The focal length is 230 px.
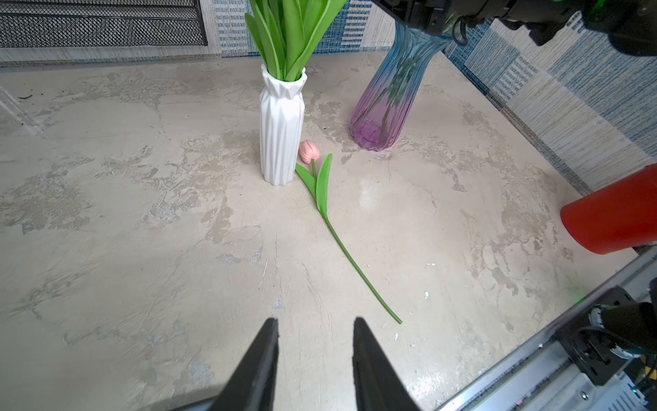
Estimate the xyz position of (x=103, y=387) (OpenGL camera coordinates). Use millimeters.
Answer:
(-226, -187, -243)

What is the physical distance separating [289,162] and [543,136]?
0.74 meters

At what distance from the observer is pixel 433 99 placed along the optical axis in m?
0.63

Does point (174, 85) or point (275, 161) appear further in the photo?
point (174, 85)

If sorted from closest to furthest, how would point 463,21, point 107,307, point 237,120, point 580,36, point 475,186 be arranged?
point 463,21, point 107,307, point 237,120, point 475,186, point 580,36

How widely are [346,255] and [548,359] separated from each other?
0.33m

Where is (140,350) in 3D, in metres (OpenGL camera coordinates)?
(-0.202, -0.162, -0.262)

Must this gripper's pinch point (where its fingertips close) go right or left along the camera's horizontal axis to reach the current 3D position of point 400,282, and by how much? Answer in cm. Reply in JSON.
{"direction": "right", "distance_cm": 12.9}

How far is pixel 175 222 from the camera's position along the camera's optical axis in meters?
0.34

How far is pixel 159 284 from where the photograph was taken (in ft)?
0.98

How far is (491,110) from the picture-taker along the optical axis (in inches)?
25.95

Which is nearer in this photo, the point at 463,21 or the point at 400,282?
the point at 463,21

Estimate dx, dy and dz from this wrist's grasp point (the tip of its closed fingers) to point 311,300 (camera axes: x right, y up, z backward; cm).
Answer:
(-1.0, -8.2, -22.6)

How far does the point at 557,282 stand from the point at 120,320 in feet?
2.23

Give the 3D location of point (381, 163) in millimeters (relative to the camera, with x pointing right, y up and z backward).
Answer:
(132, 70, -478)

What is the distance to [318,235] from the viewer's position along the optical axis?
37.1 centimetres

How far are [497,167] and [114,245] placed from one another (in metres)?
0.75

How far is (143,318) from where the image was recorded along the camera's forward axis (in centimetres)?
27.7

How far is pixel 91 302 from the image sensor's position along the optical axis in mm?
275

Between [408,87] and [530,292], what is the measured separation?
38.7 centimetres

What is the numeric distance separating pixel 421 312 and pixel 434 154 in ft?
1.09

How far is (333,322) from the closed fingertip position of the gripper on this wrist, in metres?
0.24

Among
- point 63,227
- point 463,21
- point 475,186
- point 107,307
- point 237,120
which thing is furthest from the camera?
point 475,186

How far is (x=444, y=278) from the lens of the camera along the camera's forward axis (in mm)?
376

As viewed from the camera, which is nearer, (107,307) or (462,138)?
(107,307)

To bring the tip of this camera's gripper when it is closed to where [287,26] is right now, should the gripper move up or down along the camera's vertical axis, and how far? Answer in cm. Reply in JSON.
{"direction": "up", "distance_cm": 19.5}

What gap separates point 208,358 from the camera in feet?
0.88
